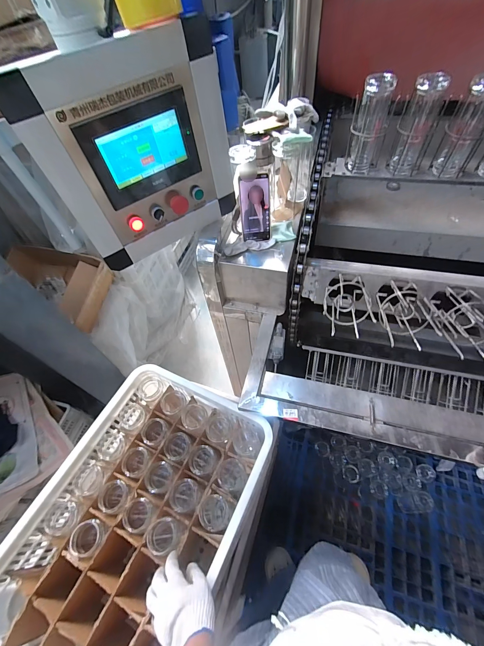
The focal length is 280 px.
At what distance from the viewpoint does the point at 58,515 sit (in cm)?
67.0

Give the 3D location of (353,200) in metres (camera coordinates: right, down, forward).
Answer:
(0.413, -0.455, 1.028)

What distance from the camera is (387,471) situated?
1.138 meters

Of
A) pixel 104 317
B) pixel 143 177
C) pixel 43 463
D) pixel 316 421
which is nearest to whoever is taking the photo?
pixel 143 177

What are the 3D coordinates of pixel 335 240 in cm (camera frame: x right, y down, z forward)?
(34.0, -30.0, 100.1)

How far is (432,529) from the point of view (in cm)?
115.7

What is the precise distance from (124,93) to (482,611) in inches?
74.53

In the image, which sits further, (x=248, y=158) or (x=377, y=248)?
(x=377, y=248)

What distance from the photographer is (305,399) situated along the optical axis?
66.2cm

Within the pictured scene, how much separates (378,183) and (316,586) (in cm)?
121.6

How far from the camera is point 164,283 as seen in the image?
1967 mm

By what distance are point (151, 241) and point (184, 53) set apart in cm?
34.5

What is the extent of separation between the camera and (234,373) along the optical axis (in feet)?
3.818

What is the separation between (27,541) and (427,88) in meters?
1.408

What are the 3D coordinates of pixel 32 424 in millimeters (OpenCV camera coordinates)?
(-987, 479, 1307)

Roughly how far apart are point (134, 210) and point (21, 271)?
1475mm

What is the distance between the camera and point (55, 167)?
46.2 cm

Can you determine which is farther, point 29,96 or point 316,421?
point 316,421

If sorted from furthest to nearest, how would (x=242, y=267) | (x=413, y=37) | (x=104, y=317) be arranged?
(x=104, y=317)
(x=413, y=37)
(x=242, y=267)

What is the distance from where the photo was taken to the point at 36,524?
2.024 feet

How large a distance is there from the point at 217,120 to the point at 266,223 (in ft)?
0.827

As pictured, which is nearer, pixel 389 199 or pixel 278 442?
pixel 389 199

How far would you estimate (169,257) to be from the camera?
1.976 m
